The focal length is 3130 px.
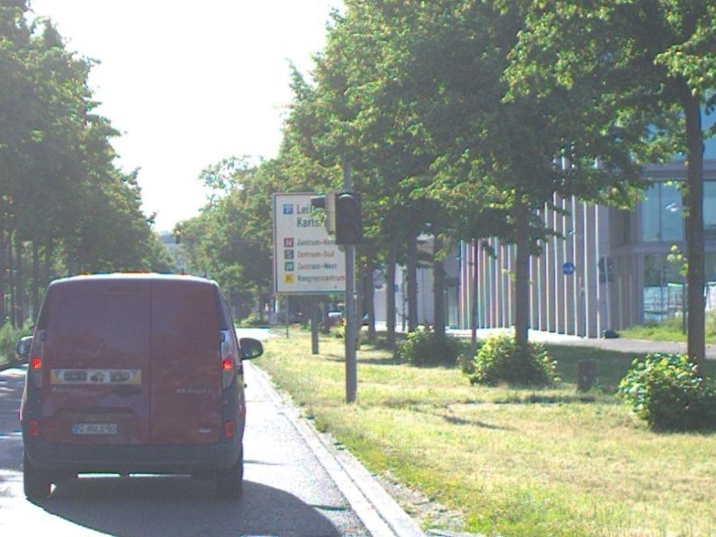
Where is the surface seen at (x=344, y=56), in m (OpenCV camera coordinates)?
(-0.35, -5.32, 79.26)

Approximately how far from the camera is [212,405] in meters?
23.7

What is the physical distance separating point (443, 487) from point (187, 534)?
445 centimetres

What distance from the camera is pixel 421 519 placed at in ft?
75.9

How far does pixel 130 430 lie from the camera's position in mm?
23833

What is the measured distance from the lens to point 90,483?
24164mm

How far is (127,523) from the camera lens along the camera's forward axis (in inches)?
903

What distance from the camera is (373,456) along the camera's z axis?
31.9 metres

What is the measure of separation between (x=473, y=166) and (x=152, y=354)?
44.3 metres

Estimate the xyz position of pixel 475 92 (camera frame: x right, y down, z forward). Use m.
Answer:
(2.08, -3.12, 56.07)

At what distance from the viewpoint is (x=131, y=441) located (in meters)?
23.8

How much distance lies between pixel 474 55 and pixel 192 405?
33347 millimetres

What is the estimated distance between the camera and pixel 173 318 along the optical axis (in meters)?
23.8

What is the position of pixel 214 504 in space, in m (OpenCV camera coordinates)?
(-1.15, 1.88, 25.08)

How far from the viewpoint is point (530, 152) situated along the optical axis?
180 feet
